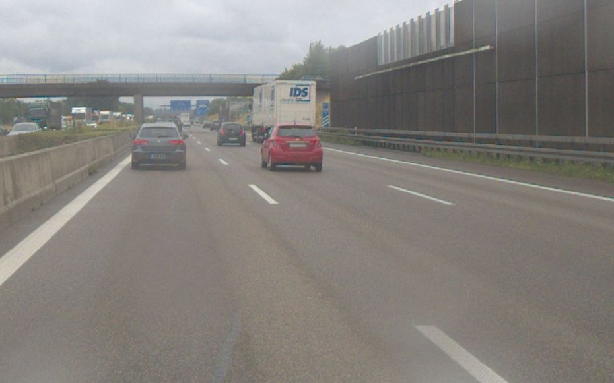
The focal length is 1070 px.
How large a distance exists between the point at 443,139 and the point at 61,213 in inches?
1407

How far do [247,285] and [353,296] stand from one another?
1077mm

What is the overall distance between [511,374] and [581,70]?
32.8 meters

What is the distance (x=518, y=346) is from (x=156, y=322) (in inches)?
105

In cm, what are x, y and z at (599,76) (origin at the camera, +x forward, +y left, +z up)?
(3638, -964, 365)

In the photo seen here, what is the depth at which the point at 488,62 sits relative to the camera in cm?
4847

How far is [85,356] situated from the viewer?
6937 millimetres

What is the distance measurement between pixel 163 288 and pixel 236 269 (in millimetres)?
1519

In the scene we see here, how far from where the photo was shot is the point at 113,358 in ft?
22.6

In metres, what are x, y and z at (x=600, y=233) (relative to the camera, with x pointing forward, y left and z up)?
(15.57, -4.09, -0.55)

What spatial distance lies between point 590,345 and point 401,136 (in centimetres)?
5297

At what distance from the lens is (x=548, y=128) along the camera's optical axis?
1629 inches

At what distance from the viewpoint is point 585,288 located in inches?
412

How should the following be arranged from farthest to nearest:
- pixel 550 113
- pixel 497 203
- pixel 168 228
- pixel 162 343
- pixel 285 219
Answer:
1. pixel 550 113
2. pixel 497 203
3. pixel 285 219
4. pixel 168 228
5. pixel 162 343

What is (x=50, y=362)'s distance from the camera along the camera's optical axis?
265 inches

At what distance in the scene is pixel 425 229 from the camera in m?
15.6

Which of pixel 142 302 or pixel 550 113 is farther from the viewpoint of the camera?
pixel 550 113

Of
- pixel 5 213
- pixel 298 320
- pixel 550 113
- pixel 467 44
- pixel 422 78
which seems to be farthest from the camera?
pixel 422 78

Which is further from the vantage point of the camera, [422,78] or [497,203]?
[422,78]

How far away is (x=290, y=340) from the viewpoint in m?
7.62

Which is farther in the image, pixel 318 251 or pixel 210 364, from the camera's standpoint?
pixel 318 251

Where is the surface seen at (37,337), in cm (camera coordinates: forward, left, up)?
(745, 190, -98)

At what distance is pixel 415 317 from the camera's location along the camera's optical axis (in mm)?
8582
